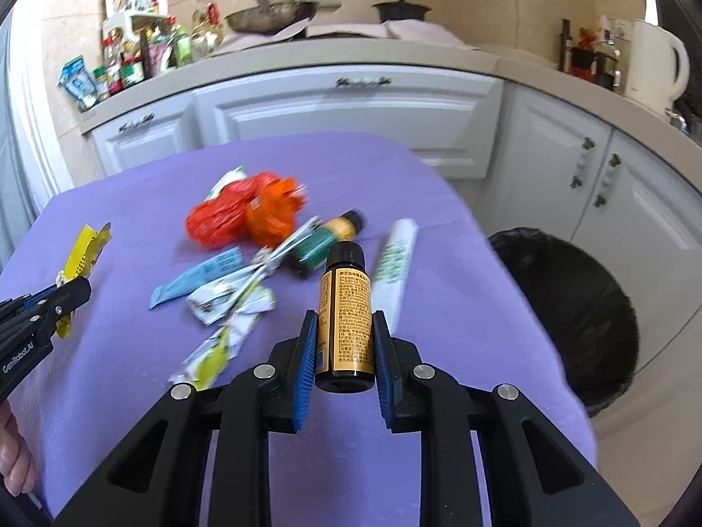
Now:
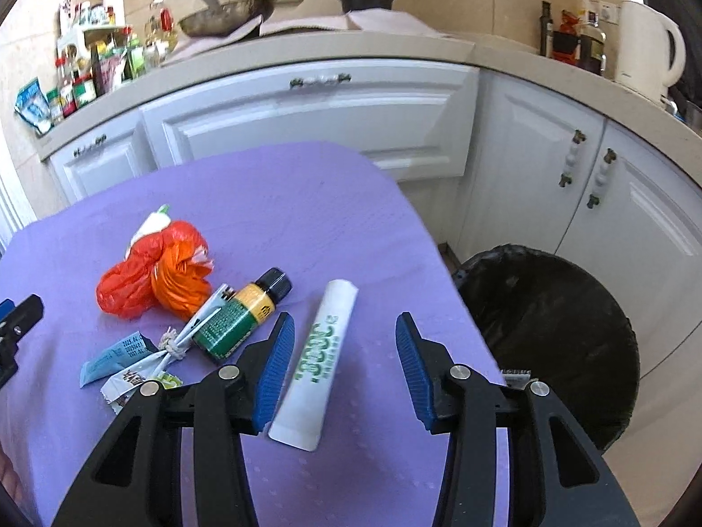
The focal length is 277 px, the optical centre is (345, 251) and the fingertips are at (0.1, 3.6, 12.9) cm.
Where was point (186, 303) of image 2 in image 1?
[280, 229]
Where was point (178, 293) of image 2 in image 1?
[275, 220]
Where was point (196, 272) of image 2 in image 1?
[294, 204]
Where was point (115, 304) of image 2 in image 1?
[205, 231]
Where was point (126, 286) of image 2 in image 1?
[218, 217]
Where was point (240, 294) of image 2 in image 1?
[328, 224]
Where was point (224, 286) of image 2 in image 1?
[315, 218]
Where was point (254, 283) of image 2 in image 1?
[339, 217]
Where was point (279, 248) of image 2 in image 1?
[347, 202]
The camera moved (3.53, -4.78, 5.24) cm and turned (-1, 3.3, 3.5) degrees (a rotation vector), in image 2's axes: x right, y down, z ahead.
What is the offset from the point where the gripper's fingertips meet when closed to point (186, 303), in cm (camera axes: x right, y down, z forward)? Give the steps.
Match in image 1: (280, 229)
Lens distortion: too large to triangulate
Depth ≈ 14.1 cm
Right of the camera ≈ -9.4 cm
Down from the camera ≈ 3.1 cm
Offset = (right, down, depth) - fingertips = (-9.4, 3.1, 14.1) - (0.1, 3.6, 12.9) = (-9.5, -0.5, 1.2) cm
Would closing now pinch that exact spot? no
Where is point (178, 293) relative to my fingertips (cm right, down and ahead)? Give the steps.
Match in image 1: (275, 220)
Lens distortion: too large to triangulate
Depth ≈ 13.8 cm
Right of the camera ≈ -9.7 cm
Down from the camera ≈ 2.5 cm
Offset = (right, down, depth) - fingertips = (-9.7, 2.5, 13.8) - (0.1, 3.6, 12.9) = (-9.8, -1.1, 0.9) cm
Would closing now pinch that exact spot? no
